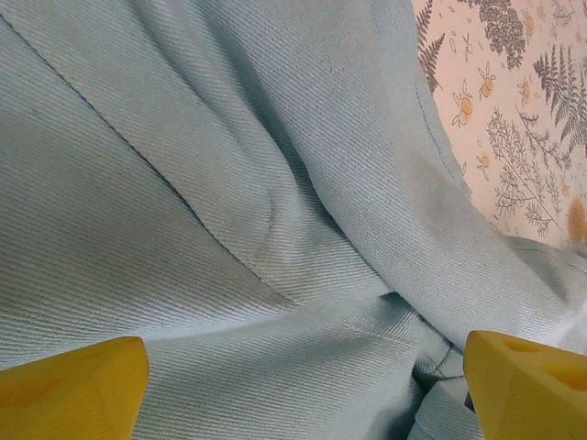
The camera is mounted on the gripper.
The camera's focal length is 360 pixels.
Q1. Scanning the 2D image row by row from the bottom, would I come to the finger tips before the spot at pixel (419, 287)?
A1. Yes

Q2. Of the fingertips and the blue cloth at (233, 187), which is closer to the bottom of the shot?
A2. The fingertips

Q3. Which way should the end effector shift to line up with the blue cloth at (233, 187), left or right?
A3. Left

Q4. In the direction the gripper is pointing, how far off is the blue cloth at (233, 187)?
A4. Approx. 54 mm

